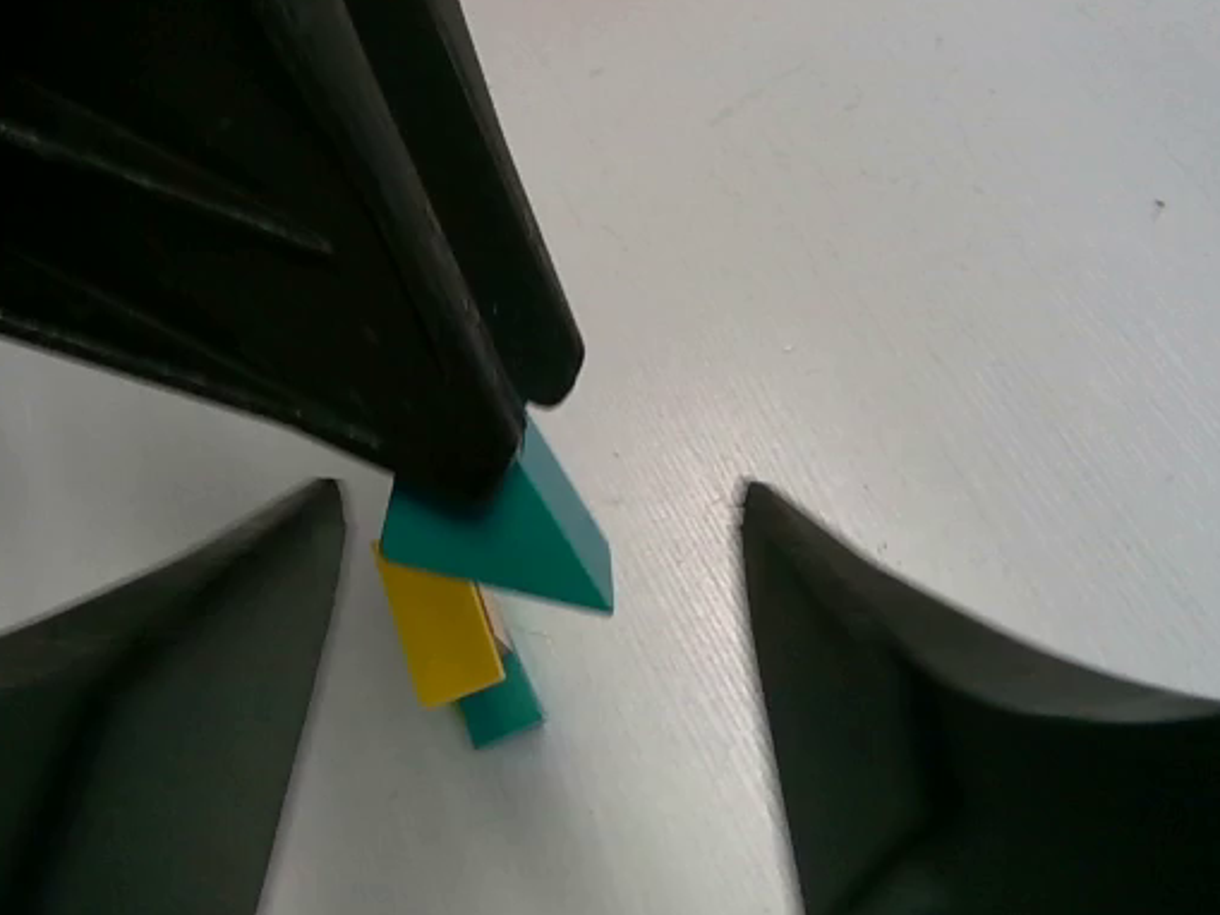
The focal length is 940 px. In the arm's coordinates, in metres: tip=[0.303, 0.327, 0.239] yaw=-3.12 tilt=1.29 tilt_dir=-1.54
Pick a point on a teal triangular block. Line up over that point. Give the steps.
Teal triangular block: pixel (535, 542)
Going straight down, the gripper lands at: (541, 504)
Gap right in the picture ~ 0.001 m
Gap up in the picture ~ -0.011 m
Picture right, in the arm's axes = (cos(yaw), sin(yaw)) = (cos(-3.12), sin(-3.12)) = (-1.000, -0.022)
Picture up, in the arm's axes = (-sin(yaw), cos(yaw)) = (0.022, -1.000)
Move = gap right * picture right + gap up * picture up = 0.001 * (-1.000, -0.022) + (-0.011) * (0.022, -1.000) = (-0.001, 0.011) m
Target = tip + move = (0.303, 0.327) + (-0.001, 0.011) = (0.302, 0.338) m
Distance to move = sqrt((-0.001)**2 + 0.011**2) = 0.011 m
Already lined up (within 0.02 m)? 0.011 < 0.02, so yes
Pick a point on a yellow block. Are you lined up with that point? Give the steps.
Yellow block: pixel (439, 611)
Going straight down, the gripper lands at: (541, 504)
Gap right in the picture ~ -0.040 m
Gap up in the picture ~ 0.005 m (measured in the arm's xy plane; from this camera angle, the point appears below the landing spot)
Picture right, in the arm's axes = (cos(yaw), sin(yaw)) = (cos(-3.12), sin(-3.12)) = (-1.000, -0.022)
Picture up, in the arm's axes = (-sin(yaw), cos(yaw)) = (0.022, -1.000)
Move = gap right * picture right + gap up * picture up = -0.040 * (-1.000, -0.022) + 0.005 * (0.022, -1.000) = (0.040, -0.004) m
Target = tip + move = (0.303, 0.327) + (0.040, -0.004) = (0.343, 0.323) m
Distance to move = sqrt(0.040**2 + (-0.004)**2) = 0.040 m
Lined up (within 0.02 m)? 0.040 >= 0.02, so no
